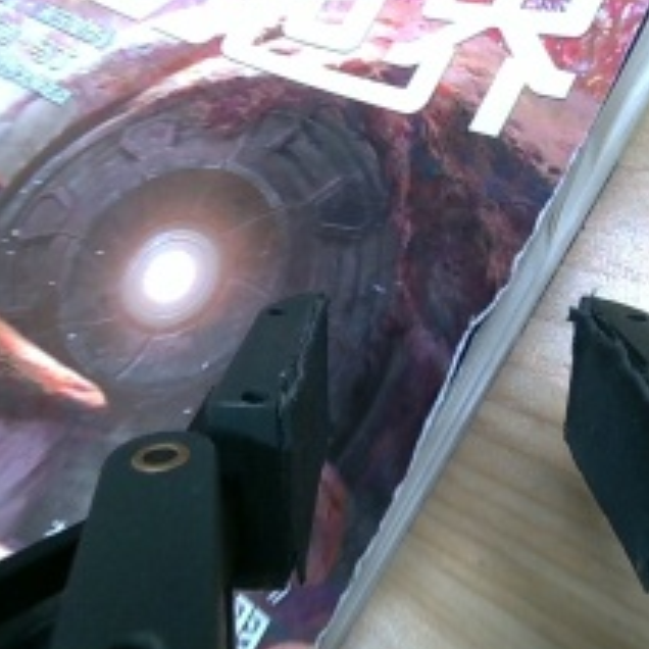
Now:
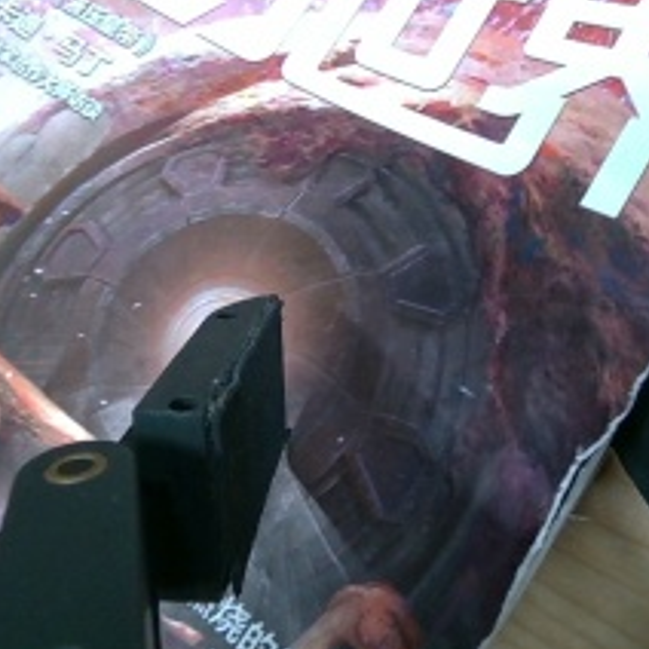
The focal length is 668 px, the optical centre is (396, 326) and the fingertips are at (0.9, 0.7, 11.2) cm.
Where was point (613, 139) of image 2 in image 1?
[493, 75]
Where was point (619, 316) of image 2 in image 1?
[501, 212]
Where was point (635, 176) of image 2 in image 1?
[511, 102]
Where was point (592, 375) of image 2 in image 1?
[481, 260]
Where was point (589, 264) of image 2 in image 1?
[476, 175]
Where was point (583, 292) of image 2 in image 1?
[472, 197]
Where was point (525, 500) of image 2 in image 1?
[429, 368]
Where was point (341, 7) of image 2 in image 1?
out of view
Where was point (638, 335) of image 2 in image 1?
[516, 225]
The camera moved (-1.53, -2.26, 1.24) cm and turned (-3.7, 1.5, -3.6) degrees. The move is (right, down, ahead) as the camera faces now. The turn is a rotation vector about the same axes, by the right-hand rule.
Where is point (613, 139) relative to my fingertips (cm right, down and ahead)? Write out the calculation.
Match in image 1: (493, 75)
Lens distortion: small
Without the rotation = (493, 75) rotated by (3.7, -1.5, 3.6) degrees = (495, 32)
Shift in x = 495 − 613 = -118 px
Pixels from centre = 495 − 396 = 99 px
Depth = (focal length × move right − pixels from centre × move ahead) / shift = (668 × (-1.53) − 99 × 1.24) / (-118) = (-1022.04 − 122.76) / (-118) = -1144.8 / (-118) = 9.7 cm
Right of the camera = (x − centre x) × depth / focal length = (613 − 396) × 9.7 / 668 = 3.2 cm
Down from the camera = (y − centre y) × depth / focal length = (139 − 326) × 9.7 / 668 = -2.7 cm
From the fingertips = (right, down, depth) − fingertips = (3.2, -2.7, 9.7) − (0.9, 0.7, 11.2) = (2.3, -3.4, -1.5) cm
Between the fingers? no
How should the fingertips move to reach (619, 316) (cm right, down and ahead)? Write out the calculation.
Match in image 1: (501, 212)
Lens distortion: small
Without the rotation = (501, 212) rotated by (3.7, -1.5, 3.6) degrees = (493, 174)
Shift in y = 174 − 316 = -142 px
Pixels from centre = 174 − 326 = -152 px
Depth = (focal length × move down − pixels from centre × move ahead) / shift = (668 × (-2.26) − (-152) × 1.24) / (-142) = (-1509.68 − (-188.48)) / (-142) = -1321.2 / (-142) = 9.3 cm
Right of the camera = (x − centre x) × depth / focal length = (619 − 396) × 9.3 / 668 = 3.1 cm
Down from the camera = (y − centre y) × depth / focal length = (316 − 326) × 9.3 / 668 = -0.1 cm
From the fingertips = (right, down, depth) − fingertips = (3.1, -0.1, 9.3) − (0.9, 0.7, 11.2) = (2.2, -0.8, -1.9) cm
Between the fingers? maybe
